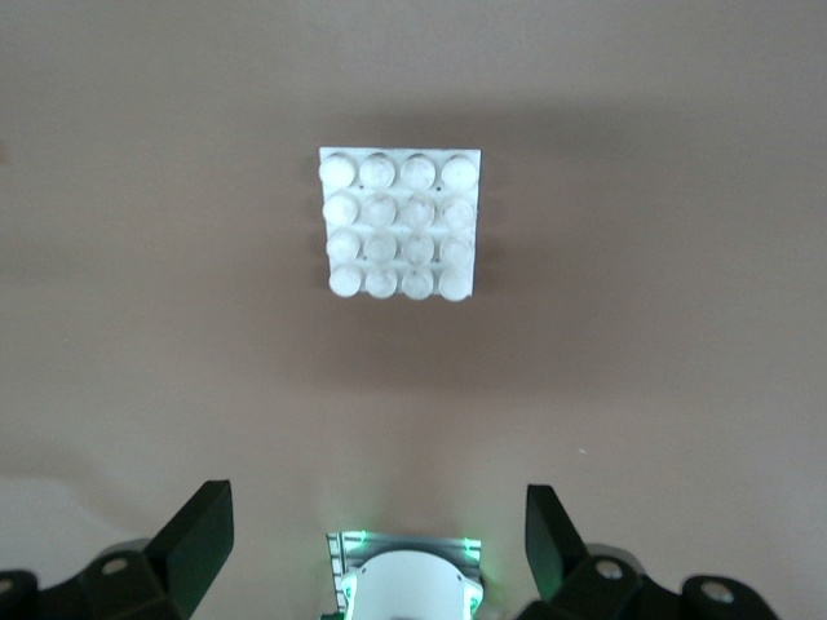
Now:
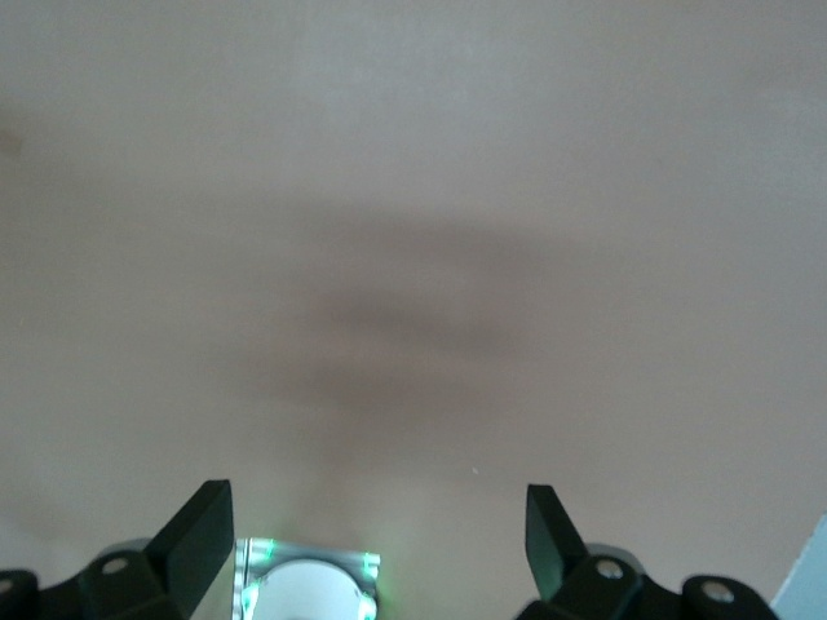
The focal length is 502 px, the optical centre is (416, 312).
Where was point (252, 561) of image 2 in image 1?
[347, 550]
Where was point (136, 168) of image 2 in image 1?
[133, 153]
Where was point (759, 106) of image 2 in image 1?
out of view
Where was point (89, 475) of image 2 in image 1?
[171, 479]
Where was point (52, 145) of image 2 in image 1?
[37, 140]
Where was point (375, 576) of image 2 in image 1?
[478, 559]
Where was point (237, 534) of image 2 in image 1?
[326, 525]
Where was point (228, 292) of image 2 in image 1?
[266, 283]
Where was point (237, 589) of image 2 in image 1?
[337, 578]
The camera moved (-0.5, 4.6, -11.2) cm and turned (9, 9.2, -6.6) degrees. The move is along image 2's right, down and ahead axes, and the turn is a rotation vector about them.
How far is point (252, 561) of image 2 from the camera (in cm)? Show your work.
Same point in image 1: (347, 550)
Lens distortion: small
Without the rotation = (347, 550) rotated by (-9, -9.2, 6.6) degrees = (215, 652)
Parallax in y = 652 - 561 = 91 px
Pixels from centre = 652 - 312 = 340 px
Depth = (focal length * move down - pixels from centre * move ahead) / parallax = (502 * 4.6 - 340 * (-11.2)) / 91 = (2309.2 - (-3808)) / 91 = 6117.2 / 91 = 67.2 cm
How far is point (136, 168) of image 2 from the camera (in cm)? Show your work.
Same point in image 1: (133, 153)
Lens distortion: small
Without the rotation = (133, 153) rotated by (-9, -9.2, 6.6) degrees = (49, 186)
Parallax in x = 49 - 136 = -87 px
Pixels from centre = 49 - 416 = -367 px
Depth = (focal length * move right - pixels from centre * move ahead) / parallax = (502 * (-0.5) - (-367) * (-11.2)) / (-87) = (-251 - 4110.4) / (-87) = -4361.4 / (-87) = 50.1 cm
